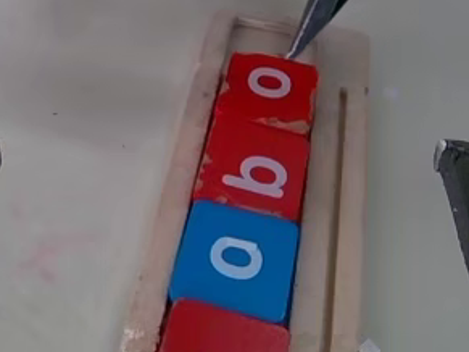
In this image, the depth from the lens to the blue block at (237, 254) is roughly 17.5 centimetres.
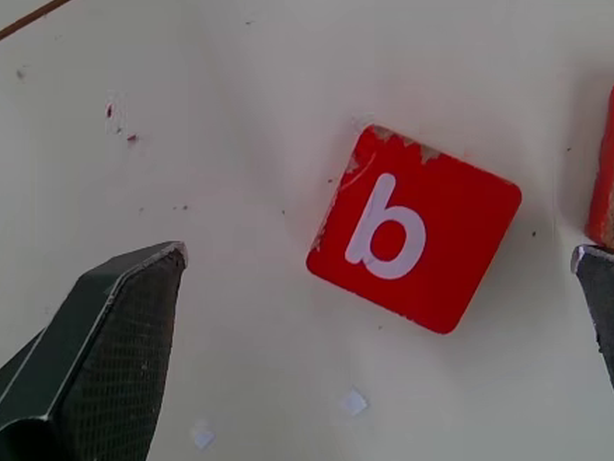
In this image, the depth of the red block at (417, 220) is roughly 10.8 centimetres.
